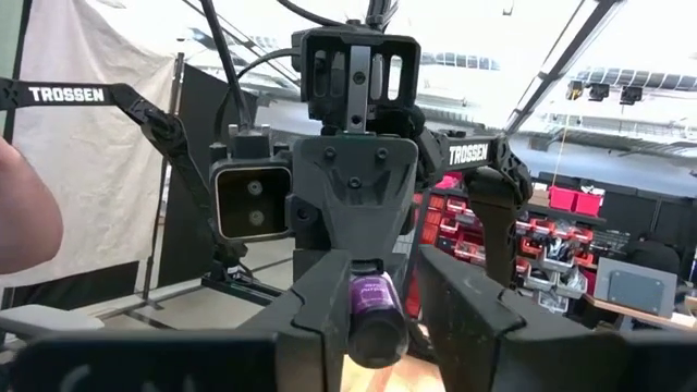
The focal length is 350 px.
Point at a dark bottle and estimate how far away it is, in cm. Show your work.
Location: (378, 333)
Edges: (377, 274), (377, 368)
Apparent size = 368 − 274 = 94 px
Physical size ≈ 2.8 cm
Depth = focal length × physical size / apparent size = 350 × 2.8 / 94 = 10.4 cm
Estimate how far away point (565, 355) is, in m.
0.043
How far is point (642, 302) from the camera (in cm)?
181.2
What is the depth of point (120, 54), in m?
1.958
